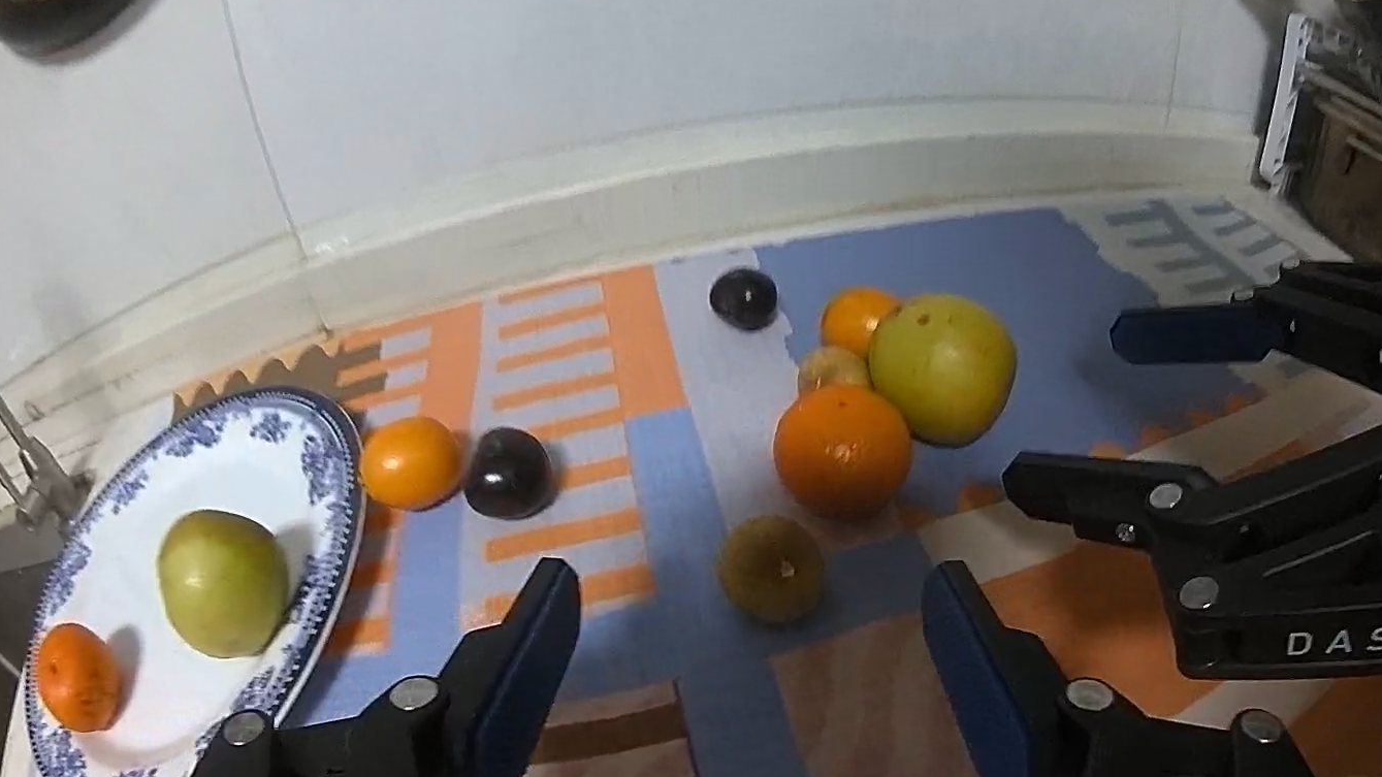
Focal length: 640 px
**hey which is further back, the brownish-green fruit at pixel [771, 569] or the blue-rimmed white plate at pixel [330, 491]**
blue-rimmed white plate

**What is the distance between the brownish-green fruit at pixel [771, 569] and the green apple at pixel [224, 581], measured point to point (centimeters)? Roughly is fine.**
16

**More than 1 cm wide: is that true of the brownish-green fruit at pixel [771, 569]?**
yep

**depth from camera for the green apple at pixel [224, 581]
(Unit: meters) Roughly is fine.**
0.13

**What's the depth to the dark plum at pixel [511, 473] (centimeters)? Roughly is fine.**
19

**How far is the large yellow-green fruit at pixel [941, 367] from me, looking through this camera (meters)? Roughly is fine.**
0.18

